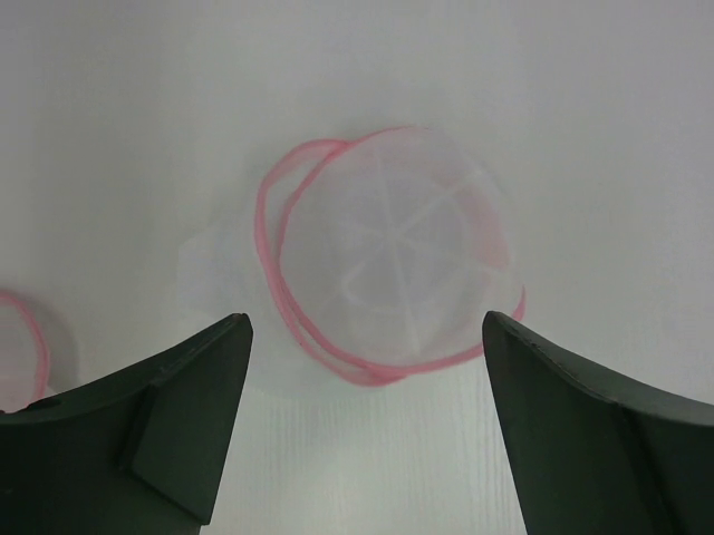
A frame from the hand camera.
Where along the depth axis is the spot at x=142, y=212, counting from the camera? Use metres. Approx. 0.315 metres
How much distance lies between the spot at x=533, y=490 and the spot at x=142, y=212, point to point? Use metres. Approx. 0.307 metres
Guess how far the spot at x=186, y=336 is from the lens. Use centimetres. Approx. 31.0 centimetres
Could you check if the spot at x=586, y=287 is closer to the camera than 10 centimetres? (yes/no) No
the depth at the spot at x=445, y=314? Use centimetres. Approx. 32.0 centimetres
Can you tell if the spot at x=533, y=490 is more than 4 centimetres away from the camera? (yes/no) Yes
